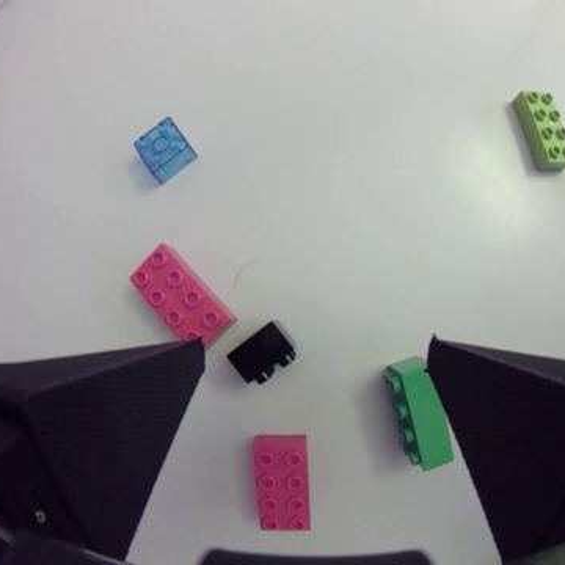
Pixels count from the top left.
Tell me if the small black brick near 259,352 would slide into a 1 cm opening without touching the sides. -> No.
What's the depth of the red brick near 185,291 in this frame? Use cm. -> 19.3 cm.
